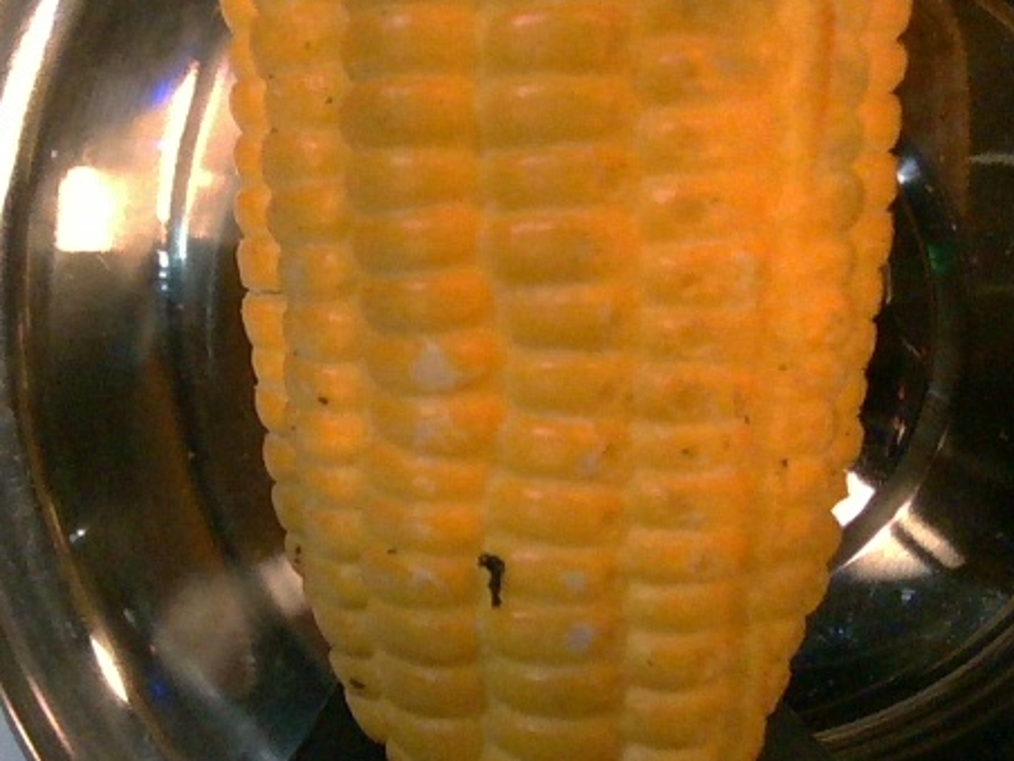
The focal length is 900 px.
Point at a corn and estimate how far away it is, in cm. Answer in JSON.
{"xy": [570, 72], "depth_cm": 5.5}
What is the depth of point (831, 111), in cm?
5.9
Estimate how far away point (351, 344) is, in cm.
6.2
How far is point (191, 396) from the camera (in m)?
0.19
